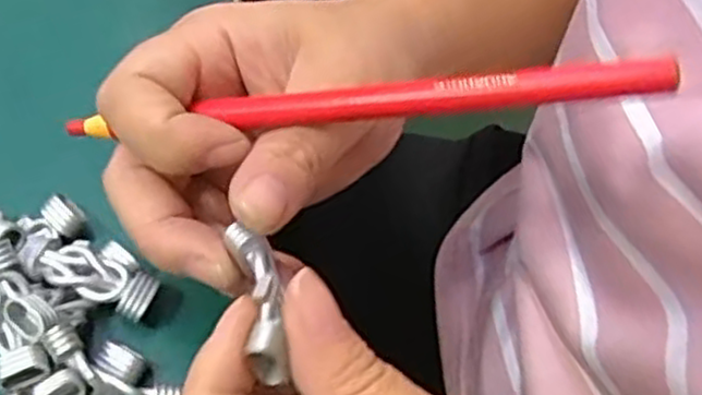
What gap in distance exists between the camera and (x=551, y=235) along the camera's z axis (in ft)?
0.979

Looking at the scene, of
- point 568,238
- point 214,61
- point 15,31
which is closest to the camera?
point 214,61

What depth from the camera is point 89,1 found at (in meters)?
0.337

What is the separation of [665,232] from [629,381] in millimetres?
47

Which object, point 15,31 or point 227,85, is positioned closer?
point 227,85

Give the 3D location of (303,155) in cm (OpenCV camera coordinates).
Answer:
(-1.3, -1.1, 21.7)

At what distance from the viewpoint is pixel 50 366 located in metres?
0.237

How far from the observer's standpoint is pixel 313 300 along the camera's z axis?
18.9 cm

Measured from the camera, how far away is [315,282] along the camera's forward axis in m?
0.191

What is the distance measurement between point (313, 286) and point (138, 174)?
0.218 ft

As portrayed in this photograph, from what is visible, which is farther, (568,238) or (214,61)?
(568,238)

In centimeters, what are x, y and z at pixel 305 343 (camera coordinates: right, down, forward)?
(-1.0, 3.3, 18.5)

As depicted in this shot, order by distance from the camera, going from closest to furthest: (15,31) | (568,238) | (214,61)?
(214,61)
(568,238)
(15,31)

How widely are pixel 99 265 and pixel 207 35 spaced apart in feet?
0.278

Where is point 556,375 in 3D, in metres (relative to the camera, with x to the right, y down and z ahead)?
(0.074, 0.064, 0.293)

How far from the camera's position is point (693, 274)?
0.233 meters

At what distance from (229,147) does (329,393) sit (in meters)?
0.072

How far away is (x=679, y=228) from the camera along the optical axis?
0.236m

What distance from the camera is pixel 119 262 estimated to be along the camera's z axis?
0.858 feet

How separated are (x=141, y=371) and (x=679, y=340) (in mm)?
160

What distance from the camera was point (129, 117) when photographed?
208 millimetres

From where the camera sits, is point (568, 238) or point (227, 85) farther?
point (568, 238)

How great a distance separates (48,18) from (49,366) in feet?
0.533
